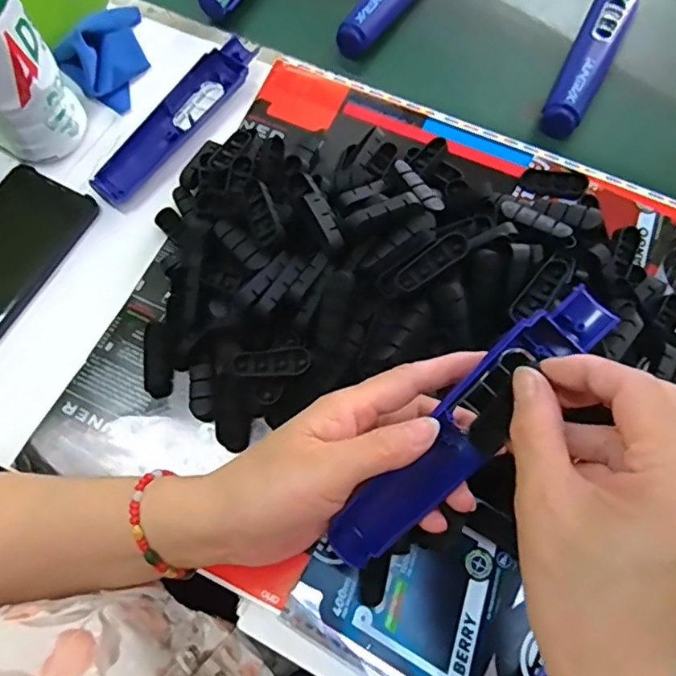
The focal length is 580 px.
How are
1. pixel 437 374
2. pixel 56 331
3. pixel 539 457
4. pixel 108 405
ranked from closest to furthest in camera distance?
pixel 539 457 < pixel 437 374 < pixel 108 405 < pixel 56 331

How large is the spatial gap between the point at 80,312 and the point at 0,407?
8.6cm

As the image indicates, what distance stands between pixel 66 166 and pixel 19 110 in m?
0.060

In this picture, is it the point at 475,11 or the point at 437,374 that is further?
the point at 475,11

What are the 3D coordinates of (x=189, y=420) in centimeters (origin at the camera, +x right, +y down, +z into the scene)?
(-9.8, 5.5, 38.1)

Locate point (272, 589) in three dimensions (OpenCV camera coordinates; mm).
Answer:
(-39, 148, 338)

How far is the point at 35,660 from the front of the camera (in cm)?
21.9

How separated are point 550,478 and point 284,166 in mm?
279

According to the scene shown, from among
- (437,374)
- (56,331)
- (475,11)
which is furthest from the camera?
(475,11)

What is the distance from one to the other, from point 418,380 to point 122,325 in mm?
229

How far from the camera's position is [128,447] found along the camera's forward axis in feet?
1.227

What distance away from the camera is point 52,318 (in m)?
0.422

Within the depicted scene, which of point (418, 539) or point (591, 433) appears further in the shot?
point (418, 539)

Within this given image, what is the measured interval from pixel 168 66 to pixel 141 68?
0.075ft

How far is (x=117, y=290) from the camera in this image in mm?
446

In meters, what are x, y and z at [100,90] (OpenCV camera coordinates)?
(-0.193, -0.201, 0.468)

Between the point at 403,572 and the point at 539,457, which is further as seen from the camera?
the point at 403,572

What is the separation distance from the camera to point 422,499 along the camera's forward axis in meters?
0.292

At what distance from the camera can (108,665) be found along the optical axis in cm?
23.5

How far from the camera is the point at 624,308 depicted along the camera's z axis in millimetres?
359

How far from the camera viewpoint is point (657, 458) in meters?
0.193

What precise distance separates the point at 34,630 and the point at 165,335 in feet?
0.627

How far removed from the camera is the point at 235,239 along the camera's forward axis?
36.5 centimetres
